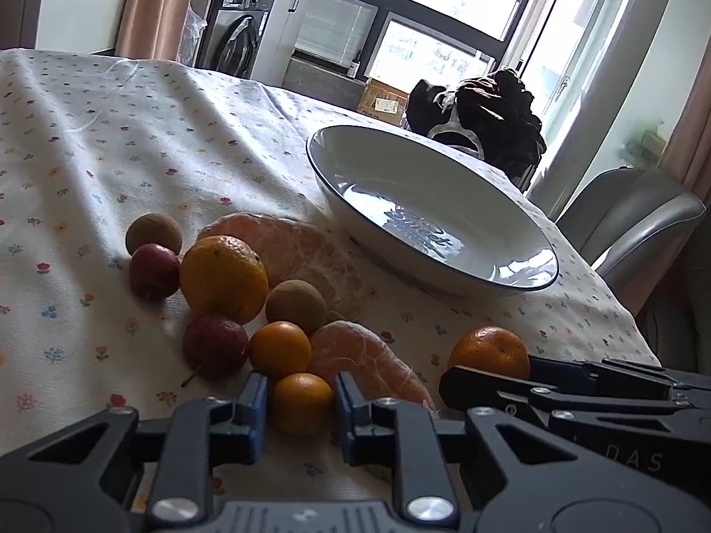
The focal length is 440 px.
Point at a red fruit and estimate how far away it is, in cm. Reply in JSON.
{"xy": [154, 265], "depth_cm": 17.9}
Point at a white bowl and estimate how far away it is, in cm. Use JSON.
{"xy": [423, 211], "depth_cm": 34.8}
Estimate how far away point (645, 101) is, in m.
0.96
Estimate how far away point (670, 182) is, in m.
0.86
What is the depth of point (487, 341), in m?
0.19
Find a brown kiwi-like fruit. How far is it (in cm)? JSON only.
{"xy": [154, 228], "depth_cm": 19.5}
